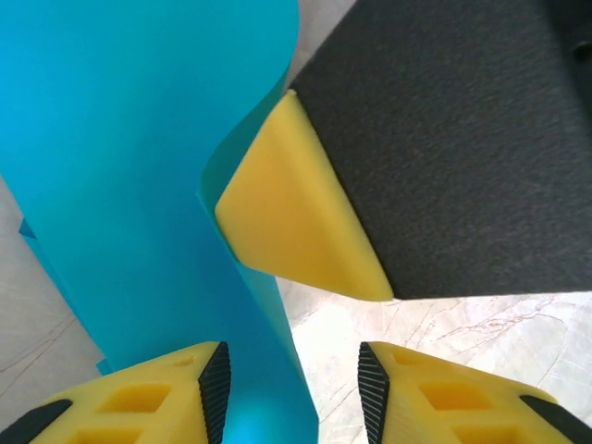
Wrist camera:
### Are my fingertips within 3.6 centimetres of the paper located at (139, 185)?
No

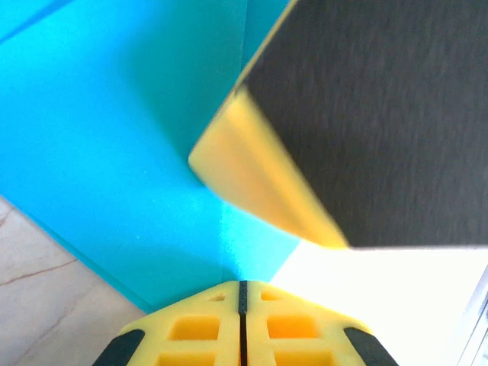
### Are my fingertips within 11 centimetres of the paper located at (38, 290)?
Yes

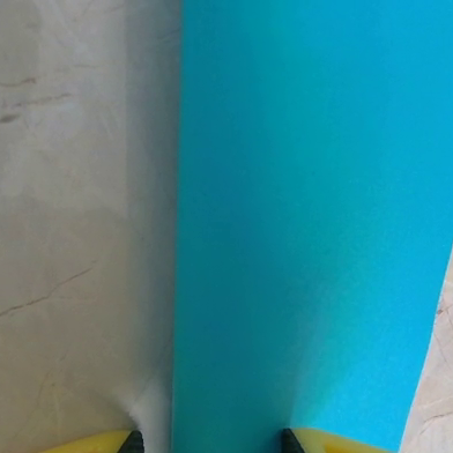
### Are my fingertips within 7 centimetres of the paper located at (339, 231)?
Yes

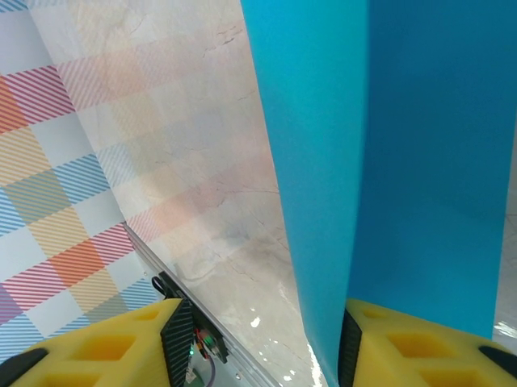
### Are my fingertips within 9.6 centimetres of the sheet located at (428, 160)?
Yes

